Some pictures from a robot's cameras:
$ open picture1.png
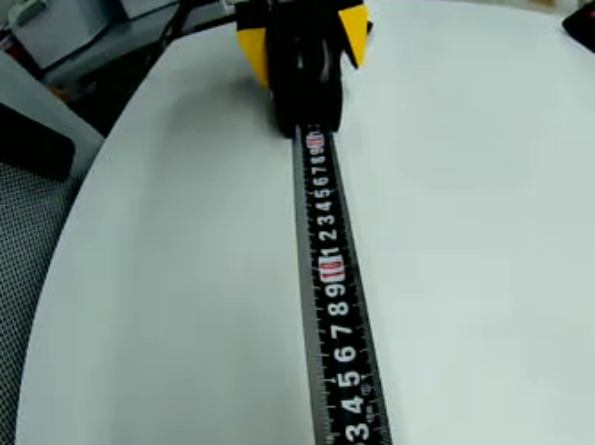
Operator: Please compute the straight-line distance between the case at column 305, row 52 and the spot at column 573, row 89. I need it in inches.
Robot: Around 9.1 inches.
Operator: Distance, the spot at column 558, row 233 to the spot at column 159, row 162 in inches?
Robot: Around 10.5 inches.
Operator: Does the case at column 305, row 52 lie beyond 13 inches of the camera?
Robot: No.
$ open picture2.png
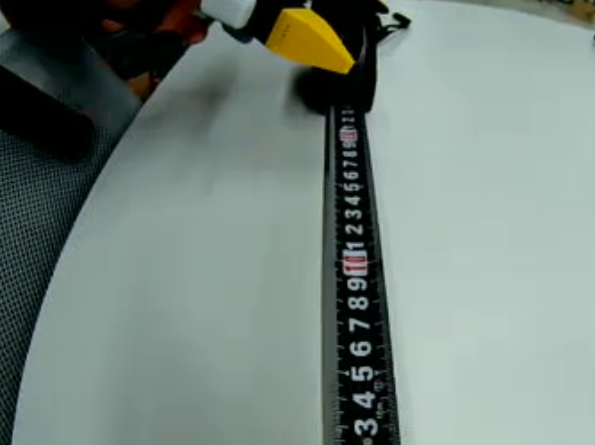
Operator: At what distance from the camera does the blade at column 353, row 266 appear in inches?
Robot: Around 5.8 inches.
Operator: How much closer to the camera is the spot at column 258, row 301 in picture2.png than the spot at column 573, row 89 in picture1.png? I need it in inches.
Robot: 3.5 inches.
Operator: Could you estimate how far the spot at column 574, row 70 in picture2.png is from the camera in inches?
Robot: Around 11.1 inches.
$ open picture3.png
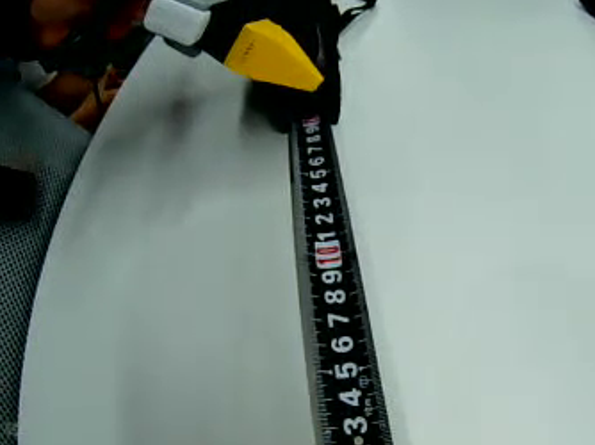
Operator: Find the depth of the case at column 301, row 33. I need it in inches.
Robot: Around 7.8 inches.
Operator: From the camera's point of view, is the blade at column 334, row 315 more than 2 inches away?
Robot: Yes.
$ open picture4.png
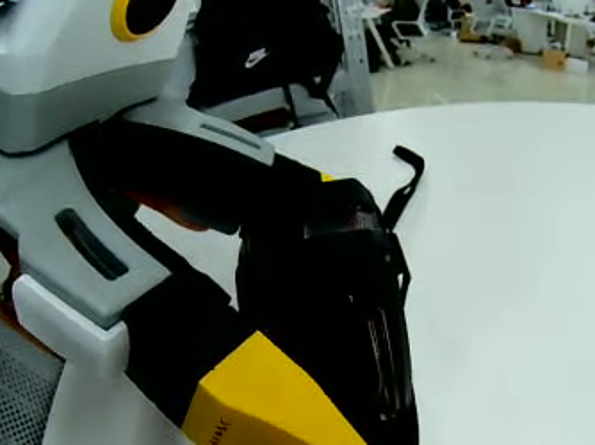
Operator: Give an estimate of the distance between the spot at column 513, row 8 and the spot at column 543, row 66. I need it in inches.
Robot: Around 33.8 inches.
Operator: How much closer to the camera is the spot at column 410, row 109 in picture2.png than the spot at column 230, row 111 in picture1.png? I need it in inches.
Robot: 2.2 inches.
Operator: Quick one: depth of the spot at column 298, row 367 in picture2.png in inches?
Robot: Around 5.6 inches.
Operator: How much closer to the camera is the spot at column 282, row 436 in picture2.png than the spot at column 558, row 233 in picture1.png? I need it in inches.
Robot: 1.4 inches.
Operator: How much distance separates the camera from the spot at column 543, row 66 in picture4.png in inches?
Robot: Around 116.7 inches.
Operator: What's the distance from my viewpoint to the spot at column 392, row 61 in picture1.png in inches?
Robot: Around 12.1 inches.
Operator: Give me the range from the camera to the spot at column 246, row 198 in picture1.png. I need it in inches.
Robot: Around 8.7 inches.
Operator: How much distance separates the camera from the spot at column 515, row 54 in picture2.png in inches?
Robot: Around 11.9 inches.
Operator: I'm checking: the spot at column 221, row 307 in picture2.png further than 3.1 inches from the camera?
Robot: Yes.
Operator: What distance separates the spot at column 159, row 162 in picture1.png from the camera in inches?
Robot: Around 10.7 inches.
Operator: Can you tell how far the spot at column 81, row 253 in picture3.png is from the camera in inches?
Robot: Around 8.5 inches.
